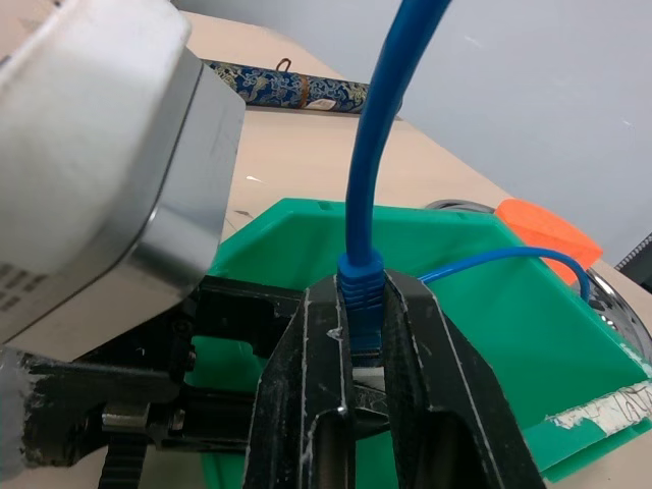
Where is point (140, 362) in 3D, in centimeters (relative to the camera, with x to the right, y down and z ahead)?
(-4.2, 2.7, 9.2)

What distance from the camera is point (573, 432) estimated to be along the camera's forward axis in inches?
5.05

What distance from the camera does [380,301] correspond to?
9.0 cm

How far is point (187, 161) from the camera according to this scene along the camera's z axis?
0.07m

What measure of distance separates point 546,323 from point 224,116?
0.19 metres

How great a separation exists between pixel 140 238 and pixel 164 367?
4.5cm

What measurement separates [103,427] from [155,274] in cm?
6.3

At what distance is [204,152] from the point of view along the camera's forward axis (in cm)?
7.5

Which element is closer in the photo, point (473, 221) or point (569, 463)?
point (569, 463)

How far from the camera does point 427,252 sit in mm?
202

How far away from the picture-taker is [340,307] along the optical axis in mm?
77

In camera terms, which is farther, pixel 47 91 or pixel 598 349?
pixel 598 349

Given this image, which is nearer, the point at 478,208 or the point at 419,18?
the point at 419,18

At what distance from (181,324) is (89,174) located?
53mm

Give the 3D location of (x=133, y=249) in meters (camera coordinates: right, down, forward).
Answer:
(-0.029, 0.001, 0.062)

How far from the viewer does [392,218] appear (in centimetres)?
18.3

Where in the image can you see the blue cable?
[371, 163]

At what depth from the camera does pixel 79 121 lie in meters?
0.06
